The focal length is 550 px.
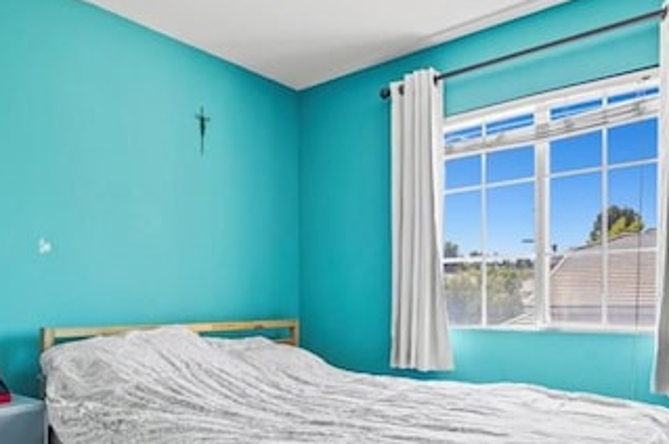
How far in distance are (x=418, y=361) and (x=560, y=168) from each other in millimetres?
1349

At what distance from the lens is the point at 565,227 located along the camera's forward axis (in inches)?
127

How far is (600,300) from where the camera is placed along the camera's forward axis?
119 inches

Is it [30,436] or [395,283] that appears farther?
[395,283]

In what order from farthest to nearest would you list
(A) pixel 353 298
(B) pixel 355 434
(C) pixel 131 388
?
1. (A) pixel 353 298
2. (C) pixel 131 388
3. (B) pixel 355 434

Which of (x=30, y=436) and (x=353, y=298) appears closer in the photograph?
(x=30, y=436)

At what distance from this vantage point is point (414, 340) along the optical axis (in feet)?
11.1

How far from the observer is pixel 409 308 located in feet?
11.4

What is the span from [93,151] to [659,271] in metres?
2.87

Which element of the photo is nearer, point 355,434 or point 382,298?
point 355,434

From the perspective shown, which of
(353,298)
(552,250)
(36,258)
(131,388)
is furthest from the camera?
(353,298)

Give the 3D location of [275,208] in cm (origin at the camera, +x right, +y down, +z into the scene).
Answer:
(-45, -7, 410)

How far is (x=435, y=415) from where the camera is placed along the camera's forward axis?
6.65ft

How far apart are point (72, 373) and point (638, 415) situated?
225 cm

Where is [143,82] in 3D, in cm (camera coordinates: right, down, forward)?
(-112, -78, 326)

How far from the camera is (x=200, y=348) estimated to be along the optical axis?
279 centimetres

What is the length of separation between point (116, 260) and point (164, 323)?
48cm

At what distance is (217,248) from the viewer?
358 centimetres

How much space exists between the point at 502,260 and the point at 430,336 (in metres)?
0.61

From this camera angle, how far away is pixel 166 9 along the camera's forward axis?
3158mm

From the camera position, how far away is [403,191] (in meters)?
3.61

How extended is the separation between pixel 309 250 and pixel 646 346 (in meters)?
2.26

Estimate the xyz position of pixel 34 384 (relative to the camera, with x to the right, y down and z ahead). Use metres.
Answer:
(-1.48, 0.80, 2.50)
